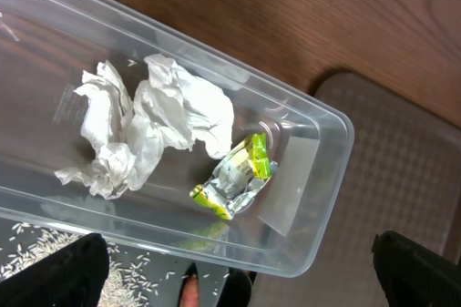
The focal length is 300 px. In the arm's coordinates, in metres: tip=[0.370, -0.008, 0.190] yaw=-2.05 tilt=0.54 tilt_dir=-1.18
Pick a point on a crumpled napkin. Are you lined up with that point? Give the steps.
Crumpled napkin: pixel (150, 125)
Going straight down, the gripper lands at: (162, 170)
Error right in the image ≈ -0.015 m
Error up in the image ≈ 0.040 m
Image right, in the arm's axes = (cos(yaw), sin(yaw)) = (cos(-2.05), sin(-2.05)) = (-0.461, -0.887)
Image up, in the arm's axes = (-sin(yaw), cos(yaw)) = (0.887, -0.461)
Move = error right × image right + error up × image up = -0.015 × (-0.461, -0.887) + 0.040 × (0.887, -0.461) = (0.042, -0.005) m
Goal = tip + move = (0.370, -0.008) + (0.042, -0.005) = (0.412, -0.013) m
Length of the move = √(0.042² + (-0.005)²) = 0.042 m
Lined up (within 0.02 m)? 0.042 ≥ 0.02, so no
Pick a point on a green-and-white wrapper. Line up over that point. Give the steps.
Green-and-white wrapper: pixel (235, 175)
Going straight down, the gripper lands at: (162, 170)
Error right in the image ≈ 0.069 m
Error up in the image ≈ -0.008 m
Image right, in the arm's axes = (cos(yaw), sin(yaw)) = (cos(-2.05), sin(-2.05)) = (-0.461, -0.887)
Image up, in the arm's axes = (-sin(yaw), cos(yaw)) = (0.887, -0.461)
Move = error right × image right + error up × image up = 0.069 × (-0.461, -0.887) + (-0.008) × (0.887, -0.461) = (-0.039, -0.058) m
Goal = tip + move = (0.370, -0.008) + (-0.039, -0.058) = (0.331, -0.066) m
Length of the move = √((-0.039)² + (-0.058)²) = 0.070 m
Already lined up (within 0.02 m)? 0.070 ≥ 0.02, so no
